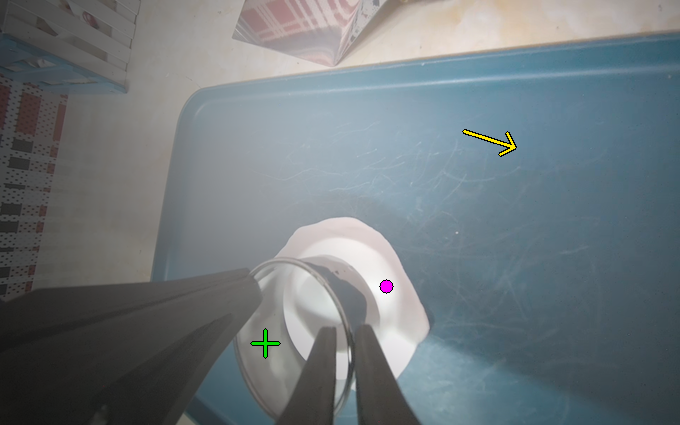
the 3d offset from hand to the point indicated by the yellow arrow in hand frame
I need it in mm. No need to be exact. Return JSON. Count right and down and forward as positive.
{"right_mm": 90, "down_mm": -59, "forward_mm": 64}
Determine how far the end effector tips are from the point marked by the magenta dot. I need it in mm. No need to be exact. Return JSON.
{"estimate_mm": 56}
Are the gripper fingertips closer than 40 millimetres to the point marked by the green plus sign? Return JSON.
{"estimate": false}
